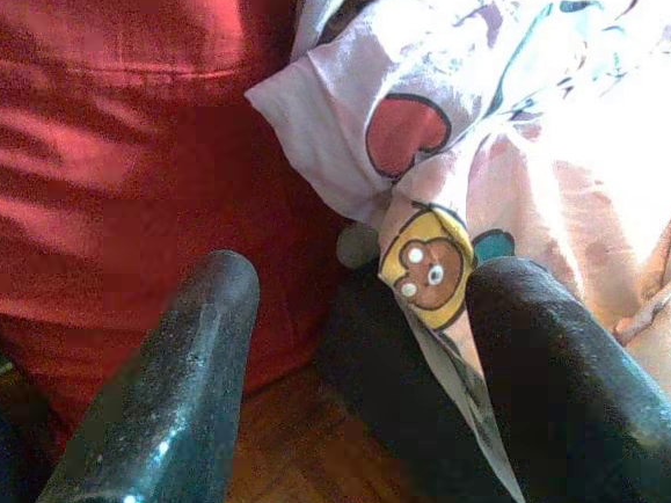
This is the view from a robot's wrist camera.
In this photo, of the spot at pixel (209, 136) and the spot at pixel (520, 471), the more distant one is the spot at pixel (209, 136).
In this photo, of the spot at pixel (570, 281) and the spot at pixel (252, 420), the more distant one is the spot at pixel (252, 420).
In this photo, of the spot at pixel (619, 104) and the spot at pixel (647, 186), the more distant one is the spot at pixel (619, 104).
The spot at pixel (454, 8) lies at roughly 32.1 cm from the camera.
